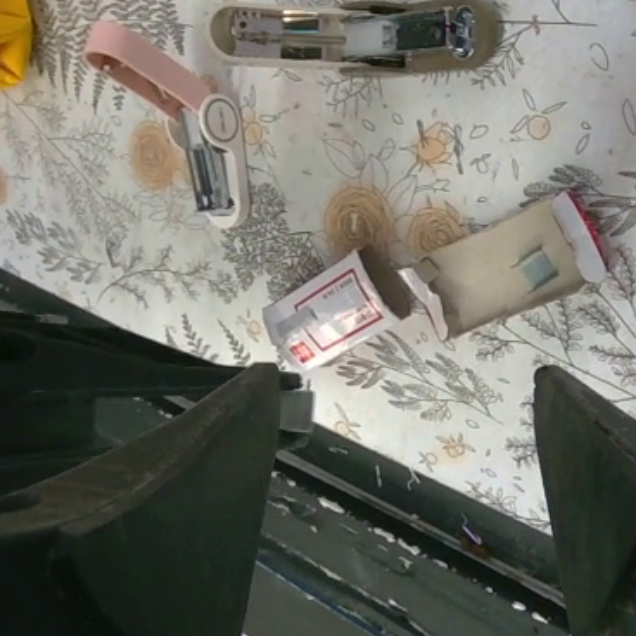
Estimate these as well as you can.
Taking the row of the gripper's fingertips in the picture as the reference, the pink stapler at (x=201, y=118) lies above it.
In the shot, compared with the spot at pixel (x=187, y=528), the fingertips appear higher.
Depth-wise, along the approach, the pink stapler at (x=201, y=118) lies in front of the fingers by 19 cm.
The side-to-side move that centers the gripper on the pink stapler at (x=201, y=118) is 10 cm left.
